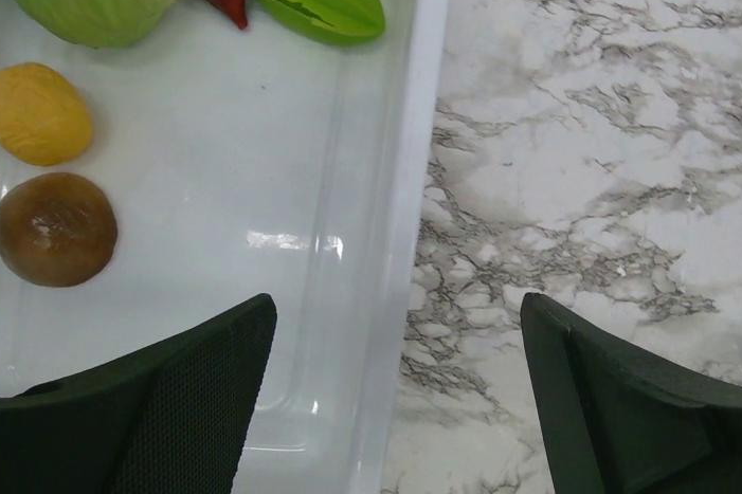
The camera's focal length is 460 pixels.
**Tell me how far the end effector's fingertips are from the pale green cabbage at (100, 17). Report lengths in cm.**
Something like 27.7cm.

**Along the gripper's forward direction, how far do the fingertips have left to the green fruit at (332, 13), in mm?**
244mm from the fingertips.

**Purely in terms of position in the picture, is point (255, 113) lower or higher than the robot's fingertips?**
In the picture, point (255, 113) appears higher than the robot's fingertips.

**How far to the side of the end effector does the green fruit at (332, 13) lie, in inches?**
I'd say 2.0in to the left.

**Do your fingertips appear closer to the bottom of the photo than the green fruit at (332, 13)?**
Yes.

